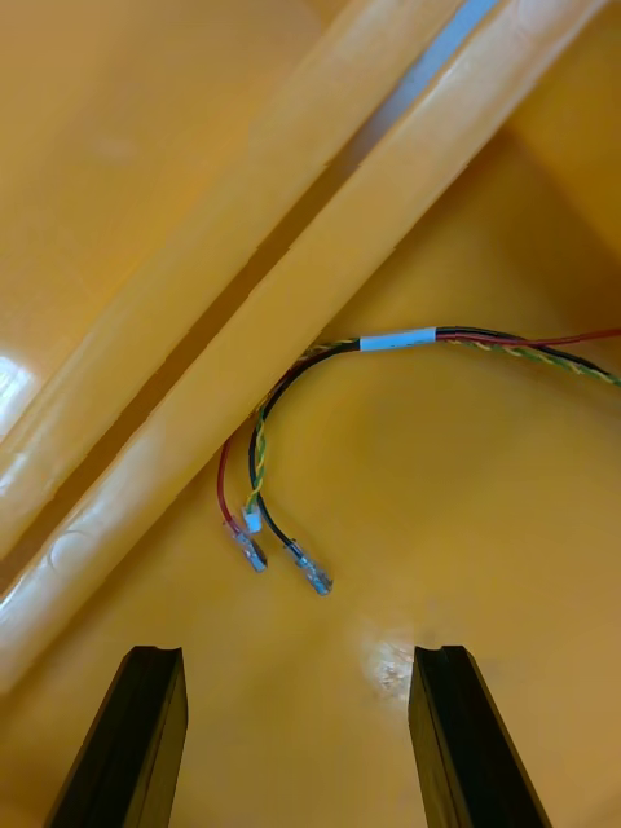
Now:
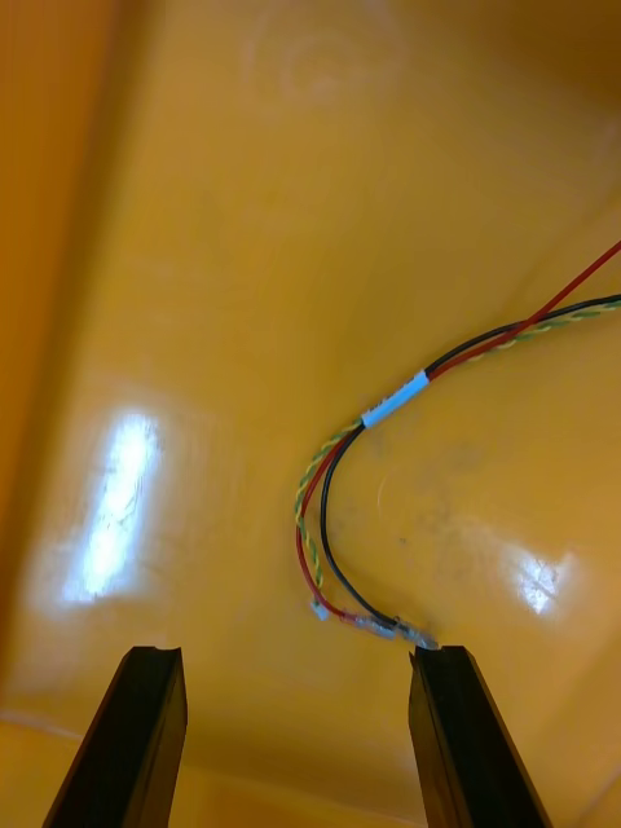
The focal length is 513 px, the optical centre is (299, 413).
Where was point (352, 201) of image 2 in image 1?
[498, 450]
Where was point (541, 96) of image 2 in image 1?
out of view
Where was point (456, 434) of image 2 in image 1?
[499, 647]
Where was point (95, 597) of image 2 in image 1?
hidden
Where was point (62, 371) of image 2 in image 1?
[204, 493]
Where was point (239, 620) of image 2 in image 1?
[253, 748]
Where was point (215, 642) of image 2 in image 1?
[220, 761]
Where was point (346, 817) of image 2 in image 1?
out of view
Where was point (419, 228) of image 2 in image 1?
[537, 487]
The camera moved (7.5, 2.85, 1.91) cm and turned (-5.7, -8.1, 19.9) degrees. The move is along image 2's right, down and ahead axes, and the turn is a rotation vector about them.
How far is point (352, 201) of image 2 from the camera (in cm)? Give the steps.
In image 1: (498, 450)
Lens distortion: small
With the camera's turn undone = (498, 450) rotated by (5.7, 8.1, -19.9) degrees = (578, 312)
Disparity in x = 578 − 352 = 226 px
Pixels from centre = 578 − 299 = 279 px
Depth = (focal length × move right − pixels from centre × move ahead) / disparity = (513 × 7.5 − 279 × 1.91) / 226 = (3847.5 − 532.89) / 226 = 3314.61 / 226 = 14.7 cm
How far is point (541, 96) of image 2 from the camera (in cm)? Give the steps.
In image 1: out of view, so can't triangulate
Estimated depth ≈ 13.8 cm
